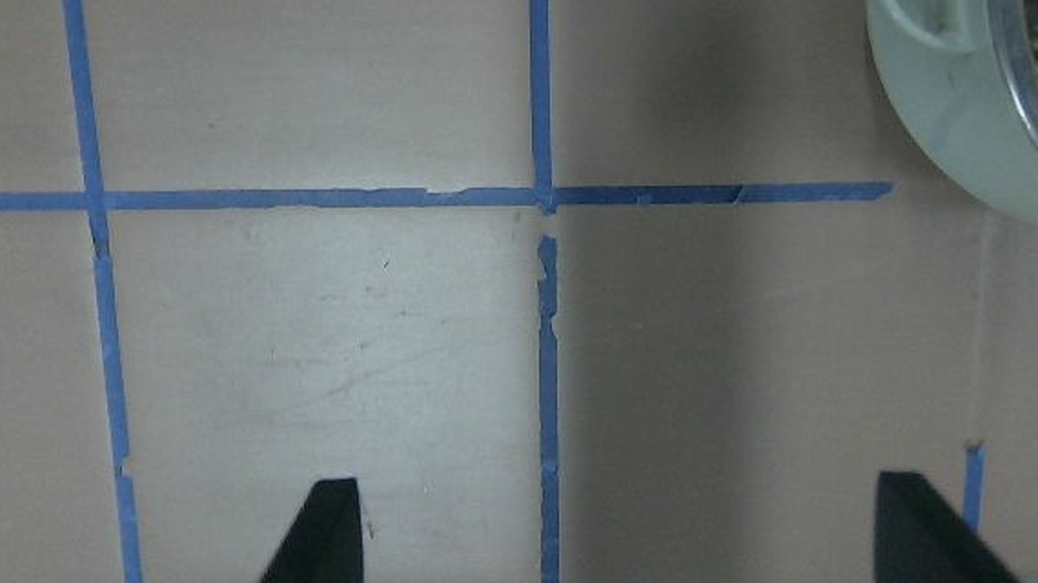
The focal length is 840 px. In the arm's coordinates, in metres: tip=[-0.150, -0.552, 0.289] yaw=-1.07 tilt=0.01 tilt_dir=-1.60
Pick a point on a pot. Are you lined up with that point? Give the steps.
Pot: pixel (953, 62)
Where the gripper would land: (570, 237)
Error right in the image ~ 0.150 m
Error up in the image ~ 0.084 m
Image right, in the arm's axes = (cos(yaw), sin(yaw)) = (cos(-1.07), sin(-1.07)) = (0.480, -0.877)
Image up, in the arm's axes = (-sin(yaw), cos(yaw)) = (0.877, 0.480)
Move = error right * image right + error up * image up = 0.150 * (0.480, -0.877) + 0.084 * (0.877, 0.480) = (0.146, -0.091) m
New position = tip + move = (-0.150, -0.552) + (0.146, -0.091) = (-0.004, -0.643) m
Length of the move = sqrt(0.146**2 + (-0.091)**2) = 0.172 m
Lined up (within 0.02 m)? 0.172 >= 0.02, so no
